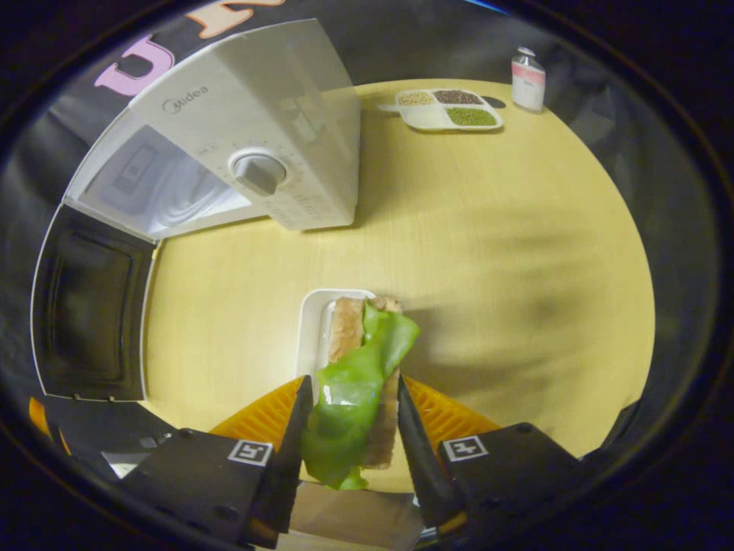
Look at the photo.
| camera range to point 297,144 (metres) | 0.138 |
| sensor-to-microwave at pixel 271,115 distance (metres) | 0.108 |
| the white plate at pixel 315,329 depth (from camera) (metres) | 0.218 |
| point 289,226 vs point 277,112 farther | point 289,226 |
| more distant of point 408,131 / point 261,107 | point 408,131 |
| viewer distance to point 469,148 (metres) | 0.263 |
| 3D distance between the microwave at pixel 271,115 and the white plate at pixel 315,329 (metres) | 0.199 |
